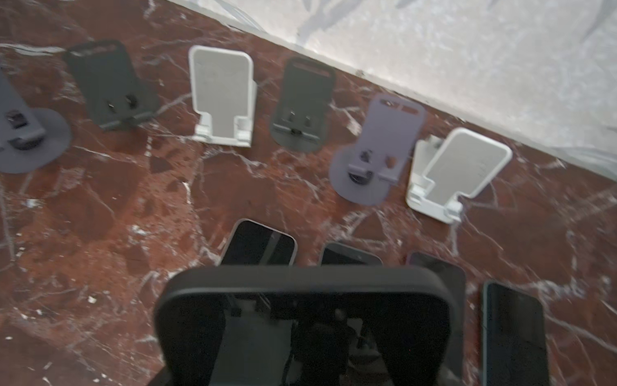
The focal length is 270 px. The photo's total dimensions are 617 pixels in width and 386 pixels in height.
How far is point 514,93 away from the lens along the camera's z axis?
45.2 cm

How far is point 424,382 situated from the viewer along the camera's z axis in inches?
2.90

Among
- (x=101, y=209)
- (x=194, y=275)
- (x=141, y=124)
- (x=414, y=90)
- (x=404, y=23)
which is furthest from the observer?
(x=414, y=90)

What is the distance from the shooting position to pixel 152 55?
1.322 ft

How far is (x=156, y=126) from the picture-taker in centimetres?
35.1

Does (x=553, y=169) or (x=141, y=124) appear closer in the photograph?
(x=141, y=124)

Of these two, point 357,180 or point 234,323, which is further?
point 357,180

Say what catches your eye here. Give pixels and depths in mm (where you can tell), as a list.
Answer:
- desk (44, 294): 247 mm
- phone (252, 349)
- stands (221, 94): 316 mm

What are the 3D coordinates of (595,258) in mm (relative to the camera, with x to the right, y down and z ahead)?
(388, 83, 384)

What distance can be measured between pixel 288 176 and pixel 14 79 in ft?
1.21

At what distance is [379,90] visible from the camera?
17.93 inches

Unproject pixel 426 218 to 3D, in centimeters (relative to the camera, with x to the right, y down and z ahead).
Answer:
(15.3, 3.2, 36.2)

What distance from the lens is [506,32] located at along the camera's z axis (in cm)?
39.5

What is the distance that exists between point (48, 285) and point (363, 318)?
12.79 inches

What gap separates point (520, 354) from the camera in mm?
297

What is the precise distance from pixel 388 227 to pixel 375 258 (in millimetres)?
49

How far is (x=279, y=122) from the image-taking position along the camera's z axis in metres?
0.34

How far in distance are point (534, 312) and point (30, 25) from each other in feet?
2.45
